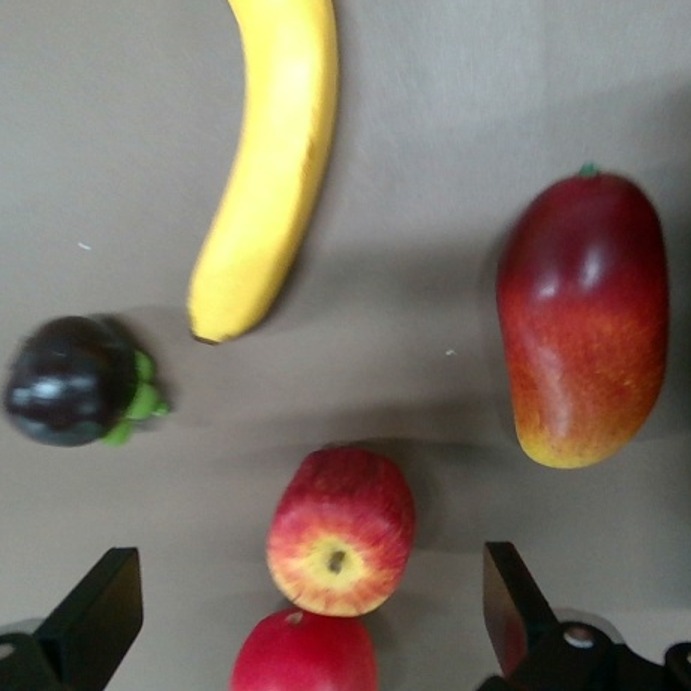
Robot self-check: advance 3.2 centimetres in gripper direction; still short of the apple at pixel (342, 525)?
yes

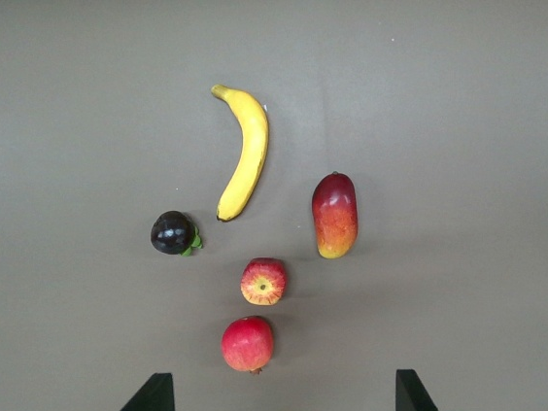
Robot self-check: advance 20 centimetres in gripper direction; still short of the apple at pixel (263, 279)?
yes

